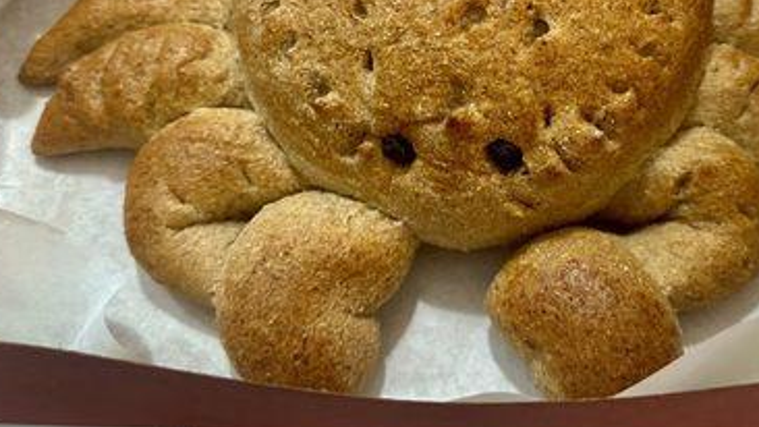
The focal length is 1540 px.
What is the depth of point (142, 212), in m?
0.486
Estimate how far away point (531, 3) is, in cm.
46.3
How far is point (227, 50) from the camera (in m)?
0.506
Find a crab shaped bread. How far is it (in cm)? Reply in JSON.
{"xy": [457, 83], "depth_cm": 46.0}
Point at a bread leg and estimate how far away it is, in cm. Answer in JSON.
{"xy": [635, 272], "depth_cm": 46.9}
